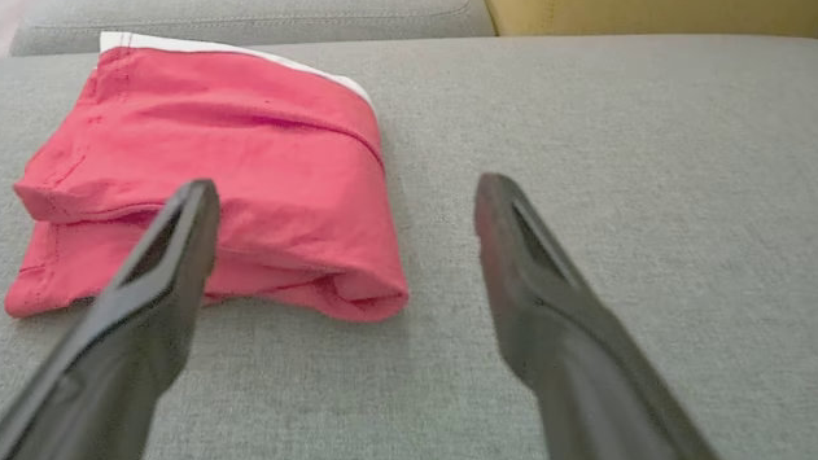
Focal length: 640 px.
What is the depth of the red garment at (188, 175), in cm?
27.1
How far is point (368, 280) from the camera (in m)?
0.230
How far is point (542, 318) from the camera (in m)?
0.081
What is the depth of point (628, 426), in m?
0.064
